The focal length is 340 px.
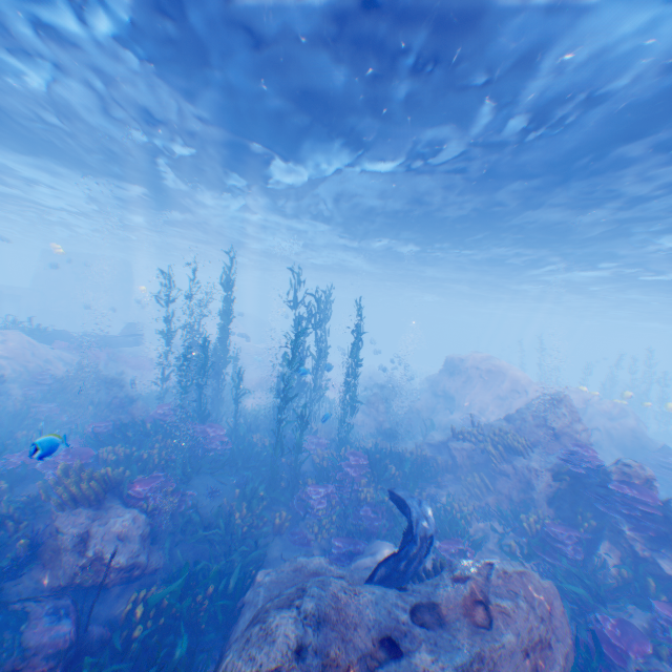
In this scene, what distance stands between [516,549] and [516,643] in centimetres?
546

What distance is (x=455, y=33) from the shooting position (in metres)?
7.35

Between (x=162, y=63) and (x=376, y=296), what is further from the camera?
(x=376, y=296)

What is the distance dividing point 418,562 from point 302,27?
11.9 m

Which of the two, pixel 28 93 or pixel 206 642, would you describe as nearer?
pixel 206 642

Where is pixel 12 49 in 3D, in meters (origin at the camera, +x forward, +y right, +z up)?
(9.73, -9.38, 8.28)

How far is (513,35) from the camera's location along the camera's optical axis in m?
7.22

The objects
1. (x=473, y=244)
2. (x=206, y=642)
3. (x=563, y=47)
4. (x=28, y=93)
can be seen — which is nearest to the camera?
(x=206, y=642)

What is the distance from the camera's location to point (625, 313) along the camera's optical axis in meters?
41.9

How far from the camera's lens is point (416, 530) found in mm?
6773

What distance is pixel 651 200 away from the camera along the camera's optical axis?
13.4 metres

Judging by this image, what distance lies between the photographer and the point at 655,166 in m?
11.2

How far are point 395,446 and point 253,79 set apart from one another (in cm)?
1489

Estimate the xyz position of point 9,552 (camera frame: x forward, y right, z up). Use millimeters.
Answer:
(7383, -7164, -4764)

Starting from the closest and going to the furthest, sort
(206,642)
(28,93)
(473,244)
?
(206,642) < (28,93) < (473,244)

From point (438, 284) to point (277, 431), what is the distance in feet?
106

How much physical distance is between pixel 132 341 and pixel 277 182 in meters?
18.4

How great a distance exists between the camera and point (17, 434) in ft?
40.9

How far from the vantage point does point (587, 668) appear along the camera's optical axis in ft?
18.9

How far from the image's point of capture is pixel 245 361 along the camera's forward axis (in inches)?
1273

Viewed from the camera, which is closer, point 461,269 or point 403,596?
point 403,596

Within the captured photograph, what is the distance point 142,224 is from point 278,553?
95.8 feet

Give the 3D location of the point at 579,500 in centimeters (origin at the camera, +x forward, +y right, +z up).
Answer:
(992, 718, -485)
